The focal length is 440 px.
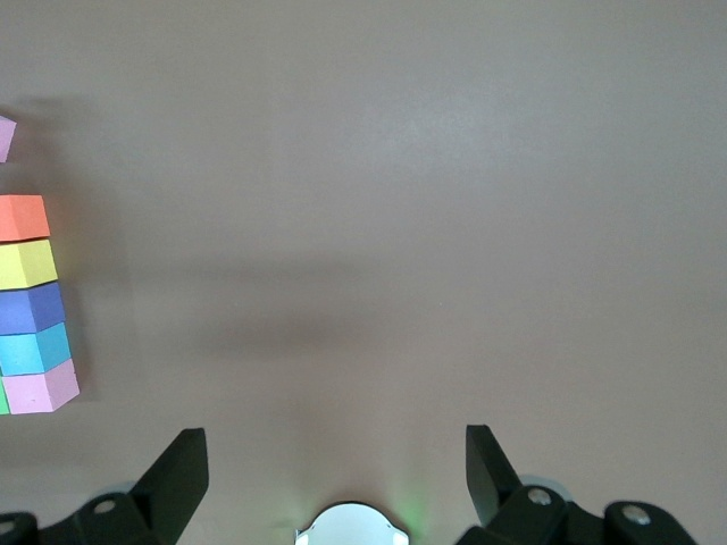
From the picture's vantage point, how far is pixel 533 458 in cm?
70.6

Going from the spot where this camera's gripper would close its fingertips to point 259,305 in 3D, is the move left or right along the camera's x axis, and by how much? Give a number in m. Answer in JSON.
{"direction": "left", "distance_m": 0.150}

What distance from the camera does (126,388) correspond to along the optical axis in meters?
0.693

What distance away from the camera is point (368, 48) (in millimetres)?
589

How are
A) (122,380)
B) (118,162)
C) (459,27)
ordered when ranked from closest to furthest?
(459,27) < (118,162) < (122,380)

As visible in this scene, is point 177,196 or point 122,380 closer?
point 177,196

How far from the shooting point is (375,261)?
0.647m

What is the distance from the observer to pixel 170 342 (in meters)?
0.676

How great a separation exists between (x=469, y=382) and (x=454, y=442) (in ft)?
0.347

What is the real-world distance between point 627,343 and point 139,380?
0.760m

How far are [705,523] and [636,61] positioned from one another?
74.0cm

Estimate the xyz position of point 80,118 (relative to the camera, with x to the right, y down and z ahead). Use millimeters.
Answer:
(-402, -219, 612)

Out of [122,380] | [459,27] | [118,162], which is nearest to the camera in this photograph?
[459,27]

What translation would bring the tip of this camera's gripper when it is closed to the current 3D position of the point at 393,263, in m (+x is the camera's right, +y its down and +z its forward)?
(0.051, -0.075, 0.483)

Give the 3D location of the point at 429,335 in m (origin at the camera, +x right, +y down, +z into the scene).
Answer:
(0.097, 0.093, 0.668)

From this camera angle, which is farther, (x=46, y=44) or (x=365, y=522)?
(x=365, y=522)

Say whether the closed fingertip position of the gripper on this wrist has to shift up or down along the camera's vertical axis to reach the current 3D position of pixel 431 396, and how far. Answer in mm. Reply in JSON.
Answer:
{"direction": "down", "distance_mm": 132}

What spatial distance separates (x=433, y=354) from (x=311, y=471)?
0.921 feet

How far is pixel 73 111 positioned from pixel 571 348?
2.635ft

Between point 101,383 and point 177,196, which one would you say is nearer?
point 177,196

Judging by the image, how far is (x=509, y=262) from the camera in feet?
2.112

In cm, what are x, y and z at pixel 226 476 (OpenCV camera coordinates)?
(-23.1, 33.4, 72.1)

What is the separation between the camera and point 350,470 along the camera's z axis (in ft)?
2.348

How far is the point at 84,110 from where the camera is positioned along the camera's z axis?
610mm

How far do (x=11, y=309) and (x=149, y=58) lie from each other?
395mm

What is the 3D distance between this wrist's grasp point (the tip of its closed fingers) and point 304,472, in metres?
0.621

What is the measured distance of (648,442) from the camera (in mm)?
697
